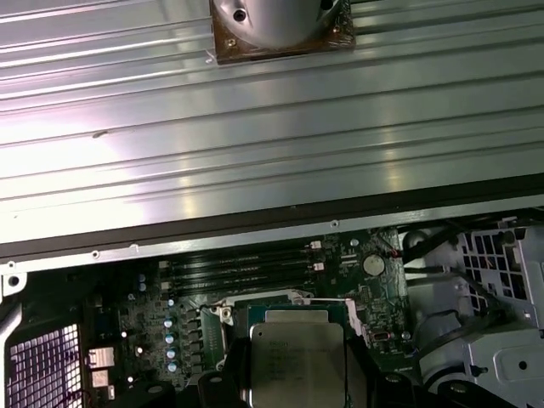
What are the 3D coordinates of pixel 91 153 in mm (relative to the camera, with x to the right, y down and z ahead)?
(-206, -64, 384)

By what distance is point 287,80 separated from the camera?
0.382 metres

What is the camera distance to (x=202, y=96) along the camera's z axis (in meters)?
0.384

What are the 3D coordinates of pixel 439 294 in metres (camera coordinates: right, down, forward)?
(0.171, 0.087, 0.340)

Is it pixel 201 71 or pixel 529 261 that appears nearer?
pixel 529 261

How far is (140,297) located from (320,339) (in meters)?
0.241

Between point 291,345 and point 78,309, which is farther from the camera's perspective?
point 78,309

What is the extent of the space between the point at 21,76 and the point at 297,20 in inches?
12.98

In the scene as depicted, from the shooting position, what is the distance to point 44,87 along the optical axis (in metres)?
0.393

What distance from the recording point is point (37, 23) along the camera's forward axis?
0.404 meters

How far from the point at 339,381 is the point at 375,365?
1.24 inches

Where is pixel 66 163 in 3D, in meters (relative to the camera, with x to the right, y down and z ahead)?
(-0.235, -0.052, 0.384)

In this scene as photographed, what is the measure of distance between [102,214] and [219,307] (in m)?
0.173

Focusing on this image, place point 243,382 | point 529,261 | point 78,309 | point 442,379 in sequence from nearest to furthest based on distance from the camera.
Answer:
point 243,382 < point 529,261 < point 78,309 < point 442,379

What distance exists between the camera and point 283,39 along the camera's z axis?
1.198 feet

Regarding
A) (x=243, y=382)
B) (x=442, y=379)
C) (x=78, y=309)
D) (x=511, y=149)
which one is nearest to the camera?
(x=243, y=382)

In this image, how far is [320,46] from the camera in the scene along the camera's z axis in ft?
1.231

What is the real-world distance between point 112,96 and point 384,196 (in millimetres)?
341

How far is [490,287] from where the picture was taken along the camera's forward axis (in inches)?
11.72

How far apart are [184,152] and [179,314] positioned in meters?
0.175

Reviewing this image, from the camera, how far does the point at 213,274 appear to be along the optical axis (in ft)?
1.096

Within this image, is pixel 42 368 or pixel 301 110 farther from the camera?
pixel 301 110

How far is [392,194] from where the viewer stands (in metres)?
0.190
